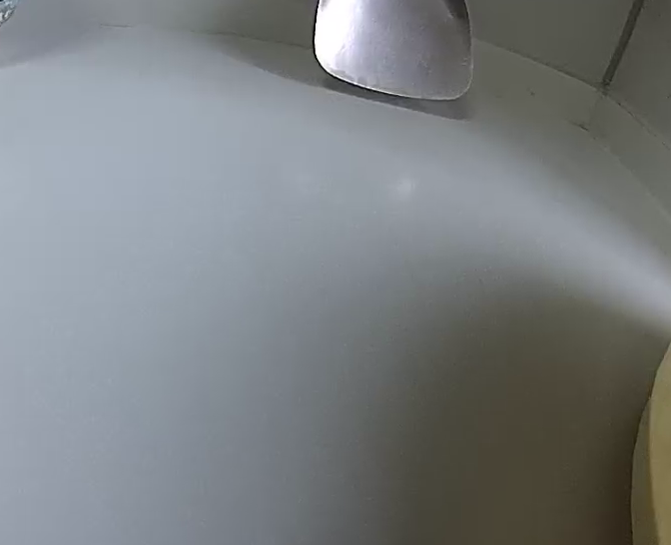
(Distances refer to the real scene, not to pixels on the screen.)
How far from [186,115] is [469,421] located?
0.187 metres

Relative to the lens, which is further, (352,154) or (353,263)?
(352,154)

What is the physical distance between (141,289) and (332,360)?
60mm

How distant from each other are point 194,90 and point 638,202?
30.1cm

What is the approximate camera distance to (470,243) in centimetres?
25.9

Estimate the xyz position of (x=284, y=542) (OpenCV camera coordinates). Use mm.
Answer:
(-10, 59, 127)

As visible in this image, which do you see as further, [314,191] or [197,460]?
[314,191]

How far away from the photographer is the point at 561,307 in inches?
9.72

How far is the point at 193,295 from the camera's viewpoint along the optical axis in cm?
18.1

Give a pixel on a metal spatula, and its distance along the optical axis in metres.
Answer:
[394, 8], 0.330 metres

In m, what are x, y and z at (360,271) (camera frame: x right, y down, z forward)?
(0.009, 0.000, 0.215)

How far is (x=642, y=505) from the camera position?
150 mm

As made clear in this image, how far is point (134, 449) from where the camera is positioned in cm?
13.3

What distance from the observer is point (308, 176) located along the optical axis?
0.260 metres

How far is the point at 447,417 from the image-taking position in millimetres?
174

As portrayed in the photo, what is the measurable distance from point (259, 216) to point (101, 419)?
0.354 ft

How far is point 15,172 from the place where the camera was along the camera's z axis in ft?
0.687

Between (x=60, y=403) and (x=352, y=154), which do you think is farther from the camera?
(x=352, y=154)
